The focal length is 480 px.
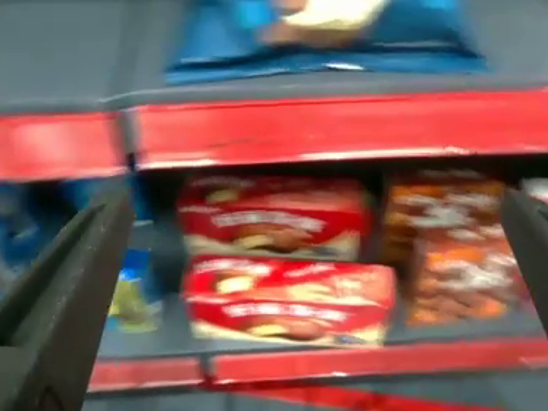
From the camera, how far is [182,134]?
31.5 cm

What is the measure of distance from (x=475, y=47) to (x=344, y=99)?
0.325 ft

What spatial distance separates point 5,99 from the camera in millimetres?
313

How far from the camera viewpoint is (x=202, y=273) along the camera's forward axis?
0.607 metres

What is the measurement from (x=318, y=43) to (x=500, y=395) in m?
1.081

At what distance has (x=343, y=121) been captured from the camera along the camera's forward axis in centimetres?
32.1

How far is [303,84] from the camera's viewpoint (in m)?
0.318

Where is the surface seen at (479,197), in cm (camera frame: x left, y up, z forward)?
(-28.2, 1.1, 65.3)

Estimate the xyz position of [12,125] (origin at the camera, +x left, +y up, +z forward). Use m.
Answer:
(0.165, 0.050, 0.309)

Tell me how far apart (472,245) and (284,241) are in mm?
265

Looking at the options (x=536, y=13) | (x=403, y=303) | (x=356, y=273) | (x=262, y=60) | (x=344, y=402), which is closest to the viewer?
(x=262, y=60)

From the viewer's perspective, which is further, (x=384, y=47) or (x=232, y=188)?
(x=232, y=188)

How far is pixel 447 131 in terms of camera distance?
0.333m

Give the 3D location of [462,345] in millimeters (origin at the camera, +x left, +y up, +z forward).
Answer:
(-301, -225, 759)

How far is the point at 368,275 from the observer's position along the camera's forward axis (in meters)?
0.605

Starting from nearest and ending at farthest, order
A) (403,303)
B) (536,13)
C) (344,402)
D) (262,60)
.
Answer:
1. (262,60)
2. (536,13)
3. (403,303)
4. (344,402)

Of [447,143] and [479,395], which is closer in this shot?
[447,143]

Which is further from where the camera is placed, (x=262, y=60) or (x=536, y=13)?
(x=536, y=13)

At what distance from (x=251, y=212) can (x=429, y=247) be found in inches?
9.68

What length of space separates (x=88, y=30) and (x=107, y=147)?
105mm

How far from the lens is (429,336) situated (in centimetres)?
75.5

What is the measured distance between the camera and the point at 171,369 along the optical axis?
710 millimetres
